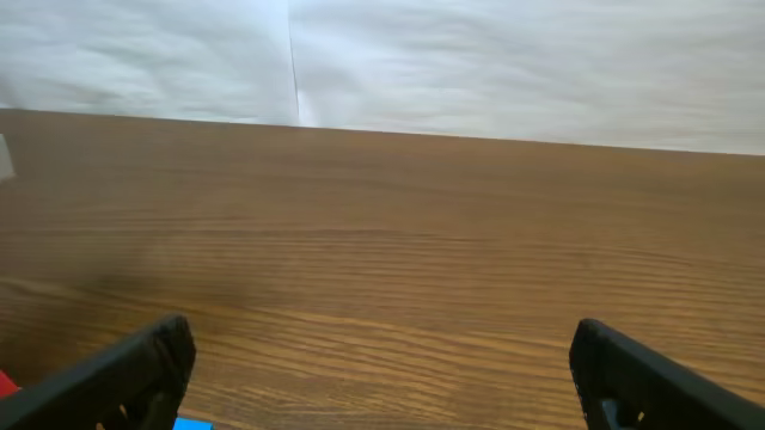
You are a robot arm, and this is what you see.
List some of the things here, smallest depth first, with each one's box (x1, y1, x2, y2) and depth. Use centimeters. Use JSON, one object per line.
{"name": "white object", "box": [290, 0, 765, 154], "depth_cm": 52.3}
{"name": "white object", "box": [0, 0, 296, 124], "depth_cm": 60.3}

